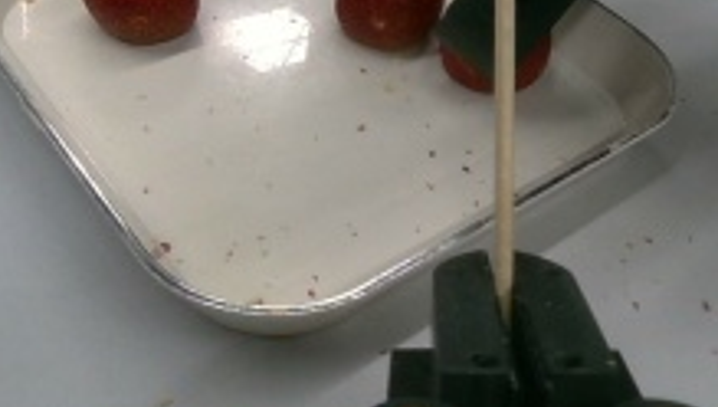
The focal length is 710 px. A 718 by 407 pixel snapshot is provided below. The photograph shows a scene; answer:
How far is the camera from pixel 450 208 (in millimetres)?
170

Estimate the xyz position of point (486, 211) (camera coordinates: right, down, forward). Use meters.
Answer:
(0.031, 0.002, 0.171)

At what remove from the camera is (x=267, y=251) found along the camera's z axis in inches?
6.18

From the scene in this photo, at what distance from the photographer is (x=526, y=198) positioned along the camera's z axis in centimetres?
15.8

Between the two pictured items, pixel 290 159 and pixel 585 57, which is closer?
pixel 290 159

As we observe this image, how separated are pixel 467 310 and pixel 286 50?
0.134 metres

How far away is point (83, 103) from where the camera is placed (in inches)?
7.22

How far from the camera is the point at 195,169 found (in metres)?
0.171

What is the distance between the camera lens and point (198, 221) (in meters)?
0.161

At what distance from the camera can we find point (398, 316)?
15.1cm

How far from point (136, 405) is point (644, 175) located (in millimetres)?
140

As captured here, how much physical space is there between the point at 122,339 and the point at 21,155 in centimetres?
5.8

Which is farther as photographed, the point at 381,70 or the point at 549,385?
the point at 381,70

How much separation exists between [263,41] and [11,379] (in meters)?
0.113

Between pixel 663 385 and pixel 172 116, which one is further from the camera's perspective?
pixel 172 116

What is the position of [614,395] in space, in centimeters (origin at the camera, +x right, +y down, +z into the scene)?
(2.7, 2.0, 7.1)

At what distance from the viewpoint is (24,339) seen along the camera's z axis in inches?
5.54
